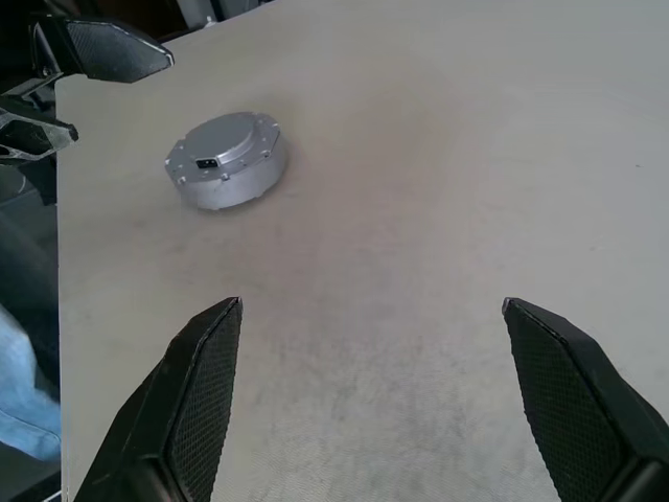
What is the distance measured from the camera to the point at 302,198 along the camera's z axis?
310 millimetres

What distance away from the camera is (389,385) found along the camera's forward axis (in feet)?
0.642

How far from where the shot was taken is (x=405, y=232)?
10.35 inches

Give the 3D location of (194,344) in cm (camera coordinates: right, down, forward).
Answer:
(-2.6, 1.9, 7.9)

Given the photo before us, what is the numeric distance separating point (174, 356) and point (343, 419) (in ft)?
0.430

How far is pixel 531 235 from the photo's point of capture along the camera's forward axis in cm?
24.1

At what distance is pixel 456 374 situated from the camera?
0.631 feet

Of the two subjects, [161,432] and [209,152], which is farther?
[209,152]

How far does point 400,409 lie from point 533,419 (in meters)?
0.107

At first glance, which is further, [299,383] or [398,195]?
[398,195]

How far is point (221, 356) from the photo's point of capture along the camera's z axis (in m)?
0.086

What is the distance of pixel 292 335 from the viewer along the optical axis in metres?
0.226

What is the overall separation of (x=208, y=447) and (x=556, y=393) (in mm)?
67

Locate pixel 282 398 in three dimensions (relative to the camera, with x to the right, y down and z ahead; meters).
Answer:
(-0.024, 0.074, 0.201)

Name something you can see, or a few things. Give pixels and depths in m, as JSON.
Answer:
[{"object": "lid", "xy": [233, 139], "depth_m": 0.306}, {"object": "motor housing", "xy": [222, 161], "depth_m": 0.299}]

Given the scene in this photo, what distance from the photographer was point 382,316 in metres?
0.223

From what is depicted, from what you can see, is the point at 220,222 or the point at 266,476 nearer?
the point at 266,476

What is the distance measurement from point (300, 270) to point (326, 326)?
0.047 m
